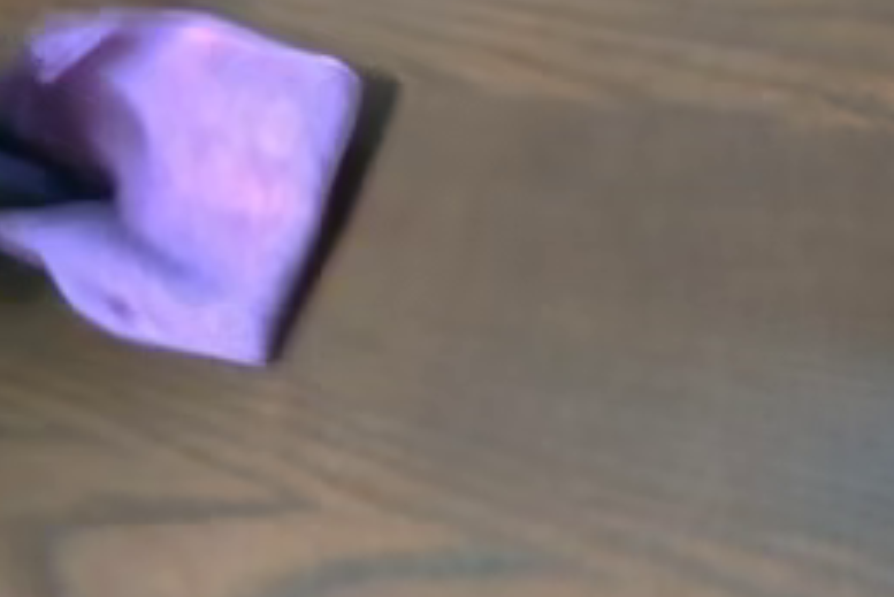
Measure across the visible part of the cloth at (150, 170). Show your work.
Real size ≈ 13.1 cm
Opposite edges: (100, 323), (203, 15)
Size in the image = √((203 - 100)² + (323 - 15)²) = 325 px
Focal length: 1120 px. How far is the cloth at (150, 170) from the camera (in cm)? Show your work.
Distance = focal length · real size / size in the image = 1120 · 13.1 / 325 = 45.1 cm
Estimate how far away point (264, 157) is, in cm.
42.9
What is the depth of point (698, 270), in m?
0.385
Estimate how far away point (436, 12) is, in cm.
49.1
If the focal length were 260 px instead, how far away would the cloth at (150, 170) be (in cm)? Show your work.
Distance = focal length · real size / size in the image = 260 · 13.1 / 325 = 10.5 cm
